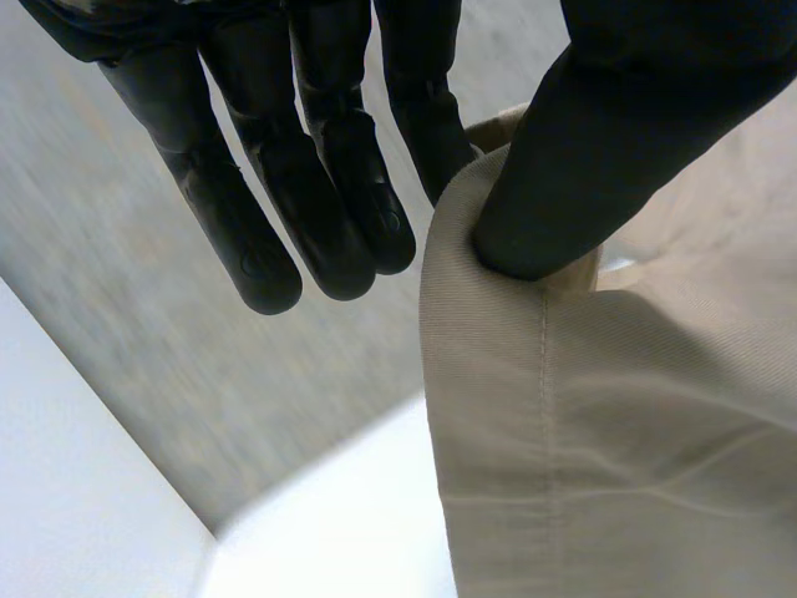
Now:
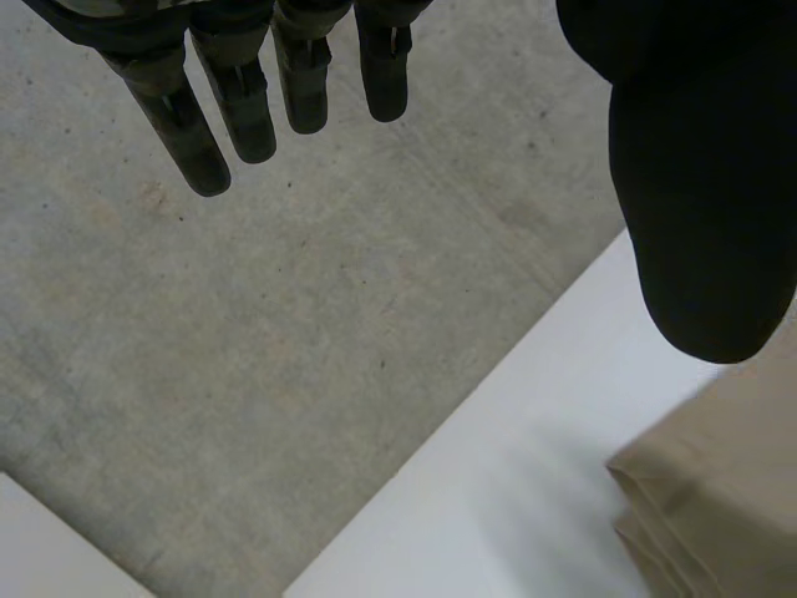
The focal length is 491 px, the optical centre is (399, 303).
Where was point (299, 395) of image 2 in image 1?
[324, 391]
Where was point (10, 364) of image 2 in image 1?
[118, 328]
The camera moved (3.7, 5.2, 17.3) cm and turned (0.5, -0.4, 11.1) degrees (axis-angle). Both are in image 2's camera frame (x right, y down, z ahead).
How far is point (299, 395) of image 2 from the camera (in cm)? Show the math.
In image 1: (324, 391)
Lens distortion: small
With the camera's turn undone = (324, 391) rotated by (-0.5, 0.4, -11.1) degrees = (346, 408)
Shift in x = 346 − 299 = 47 px
Pixels from centre = 346 − 399 = -53 px
Depth = (focal length × move right − pixels from centre × move ahead) / shift = (491 × 3.7 − (-53) × 17.3) / 47 = (1816.7 − (-916.9)) / 47 = 2733.6 / 47 = 58.2 cm
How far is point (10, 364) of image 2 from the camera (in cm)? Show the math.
In image 1: (118, 328)
Lens distortion: small
With the camera's turn undone = (118, 328) rotated by (-0.5, 0.4, -11.1) degrees = (133, 385)
Shift in x = 133 − 10 = 123 px
Pixels from centre = 133 − 399 = -266 px
Depth = (focal length × move right − pixels from centre × move ahead) / shift = (491 × 3.7 − (-266) × 17.3) / 123 = (1816.7 − (-4601.8)) / 123 = 6418.5 / 123 = 52.2 cm
